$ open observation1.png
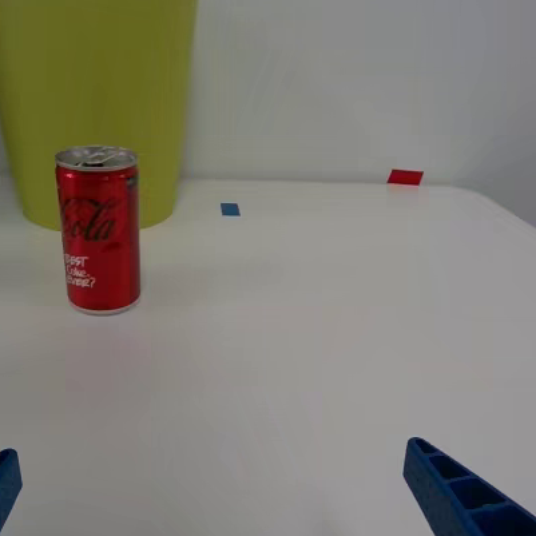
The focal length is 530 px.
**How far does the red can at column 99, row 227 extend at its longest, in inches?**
Around 4.3 inches

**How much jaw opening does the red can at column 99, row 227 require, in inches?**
Around 2.0 inches

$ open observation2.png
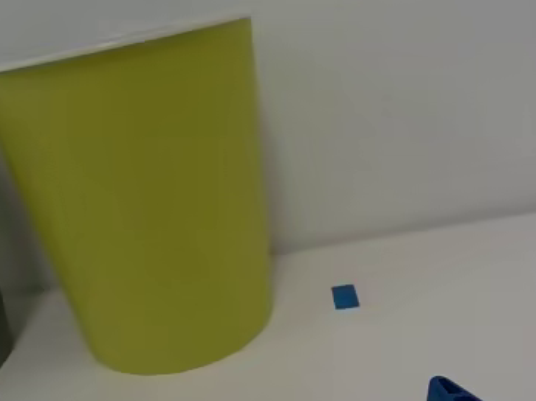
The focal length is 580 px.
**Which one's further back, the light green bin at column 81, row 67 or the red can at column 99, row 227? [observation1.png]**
The light green bin

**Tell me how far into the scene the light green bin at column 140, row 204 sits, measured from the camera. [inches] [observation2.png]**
Around 14.2 inches

